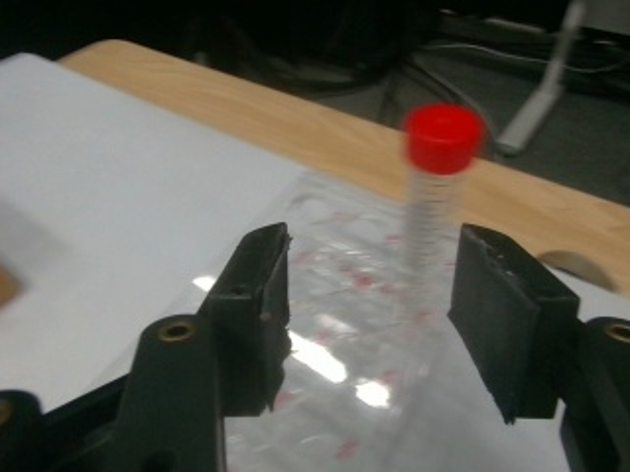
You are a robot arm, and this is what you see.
hey which is further back, the point at <168, 140> or the point at <101, 423> The point at <168, 140>.
Need depth of the point at <593, 217> from the camera. (Unit: cm) 28.4 centimeters.
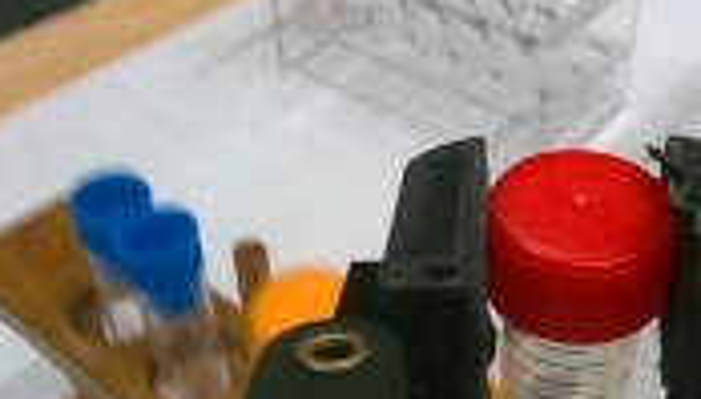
hey which is further back, the point at <525, 247> or the point at <545, 139> The point at <545, 139>.
Need depth of the point at <14, 392> from the camera. (Unit: cm) 31.2 centimeters.
